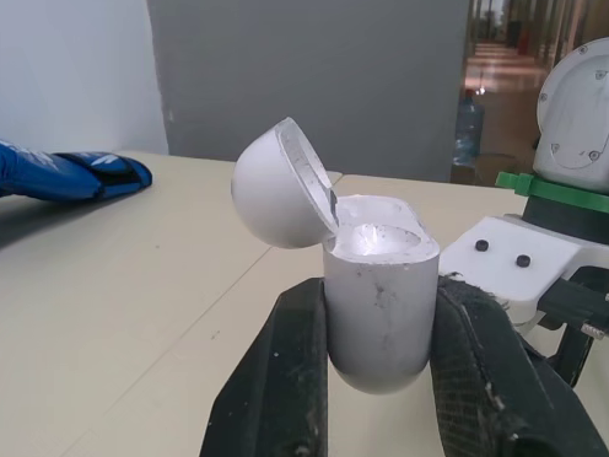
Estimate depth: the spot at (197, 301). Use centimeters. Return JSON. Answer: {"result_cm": 40.5}
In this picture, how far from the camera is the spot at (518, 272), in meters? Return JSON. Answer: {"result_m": 0.200}
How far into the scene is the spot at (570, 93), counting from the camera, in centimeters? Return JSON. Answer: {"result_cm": 21.7}
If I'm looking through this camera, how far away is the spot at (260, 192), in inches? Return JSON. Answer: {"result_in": 3.4}
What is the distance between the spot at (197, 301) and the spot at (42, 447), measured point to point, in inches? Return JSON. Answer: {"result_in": 6.1}
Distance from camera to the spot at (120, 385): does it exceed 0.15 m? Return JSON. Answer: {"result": true}
